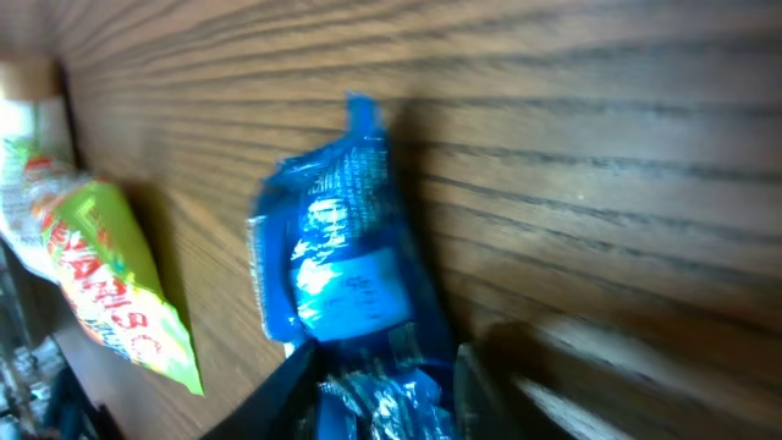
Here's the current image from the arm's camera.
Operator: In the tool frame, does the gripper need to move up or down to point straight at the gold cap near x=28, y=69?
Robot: up
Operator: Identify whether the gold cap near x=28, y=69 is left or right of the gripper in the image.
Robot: left
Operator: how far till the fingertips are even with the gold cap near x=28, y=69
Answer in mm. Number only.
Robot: 212
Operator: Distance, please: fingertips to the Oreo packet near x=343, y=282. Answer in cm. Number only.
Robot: 2.4
